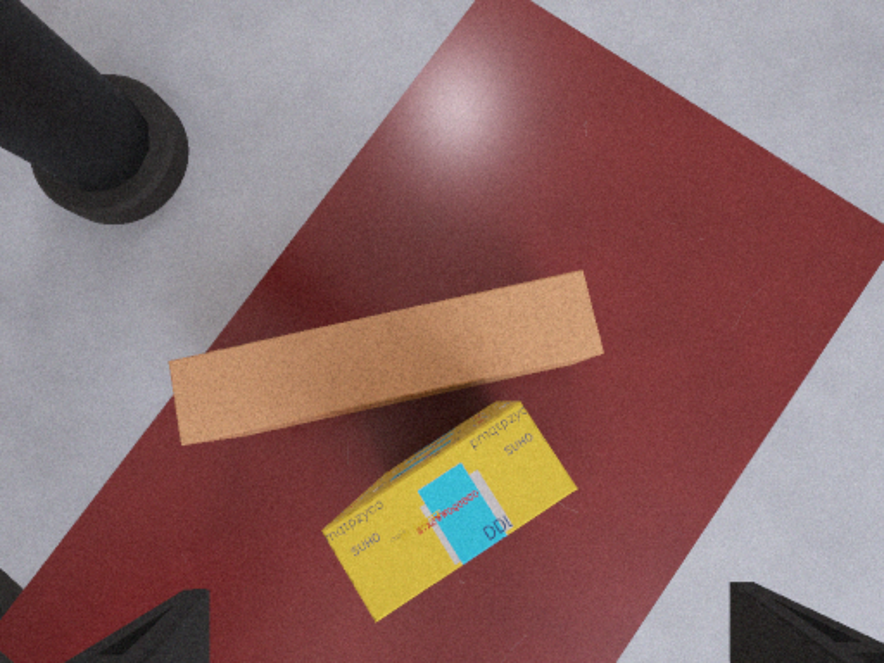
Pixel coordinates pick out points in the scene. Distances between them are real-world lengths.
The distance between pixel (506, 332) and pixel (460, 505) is 0.099 meters.
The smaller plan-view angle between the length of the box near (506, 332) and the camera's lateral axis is 12 degrees.
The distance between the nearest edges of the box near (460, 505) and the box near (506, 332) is 0.012 meters.
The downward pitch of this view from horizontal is 83 degrees.
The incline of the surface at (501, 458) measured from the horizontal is 0 degrees.
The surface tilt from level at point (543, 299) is 0 degrees.
